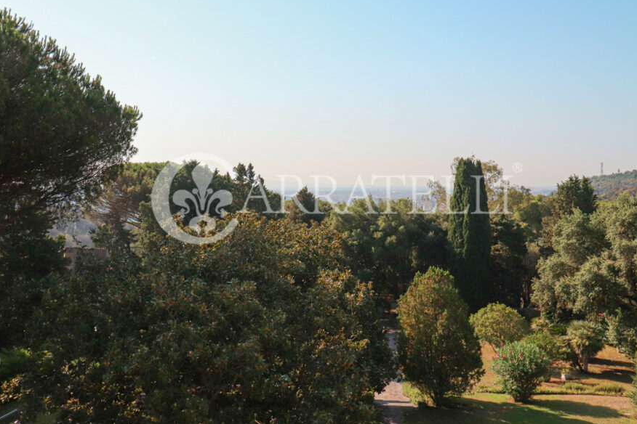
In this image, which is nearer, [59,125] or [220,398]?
[220,398]

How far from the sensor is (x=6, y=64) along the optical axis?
10.2m

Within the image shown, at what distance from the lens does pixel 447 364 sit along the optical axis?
479 inches

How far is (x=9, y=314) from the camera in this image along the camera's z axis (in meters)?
7.80

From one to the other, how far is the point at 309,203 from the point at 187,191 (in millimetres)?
14349

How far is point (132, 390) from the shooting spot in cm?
665

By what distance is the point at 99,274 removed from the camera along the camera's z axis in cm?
817

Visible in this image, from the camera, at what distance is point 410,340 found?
1250cm

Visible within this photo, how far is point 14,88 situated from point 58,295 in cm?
573

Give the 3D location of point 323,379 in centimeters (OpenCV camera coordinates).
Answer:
(9, 249, 668)

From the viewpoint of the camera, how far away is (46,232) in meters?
19.0

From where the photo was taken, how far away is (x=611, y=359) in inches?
727

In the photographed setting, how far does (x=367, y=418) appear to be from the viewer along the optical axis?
6583 millimetres

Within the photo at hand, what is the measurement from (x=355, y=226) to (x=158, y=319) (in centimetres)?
2387

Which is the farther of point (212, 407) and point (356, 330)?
point (356, 330)

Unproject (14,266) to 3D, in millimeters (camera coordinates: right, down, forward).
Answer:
(-11616, 2084, 17758)

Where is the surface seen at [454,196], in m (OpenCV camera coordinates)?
(8.34, -0.95, 27.35)

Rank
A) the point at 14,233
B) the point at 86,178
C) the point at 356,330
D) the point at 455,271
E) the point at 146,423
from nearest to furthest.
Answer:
the point at 146,423, the point at 356,330, the point at 86,178, the point at 14,233, the point at 455,271

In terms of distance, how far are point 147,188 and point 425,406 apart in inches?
945

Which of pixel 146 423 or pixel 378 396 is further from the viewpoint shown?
pixel 378 396

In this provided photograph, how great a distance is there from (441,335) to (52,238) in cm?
1619

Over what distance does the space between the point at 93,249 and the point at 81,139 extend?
401 centimetres

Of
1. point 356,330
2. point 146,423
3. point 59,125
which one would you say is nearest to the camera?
point 146,423
